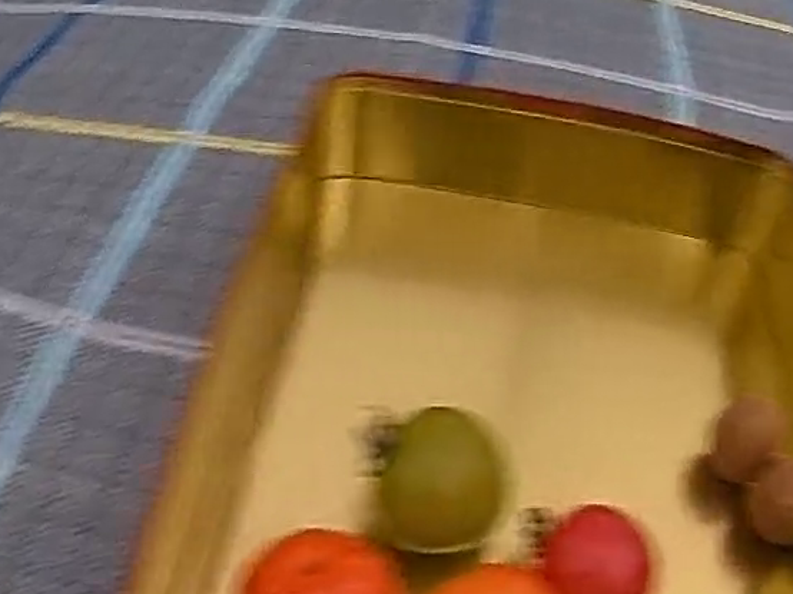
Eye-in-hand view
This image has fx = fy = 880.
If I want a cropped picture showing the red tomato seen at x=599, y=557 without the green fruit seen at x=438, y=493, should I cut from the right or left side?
left
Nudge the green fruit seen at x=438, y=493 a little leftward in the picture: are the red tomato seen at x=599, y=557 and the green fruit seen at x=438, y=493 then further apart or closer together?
further apart
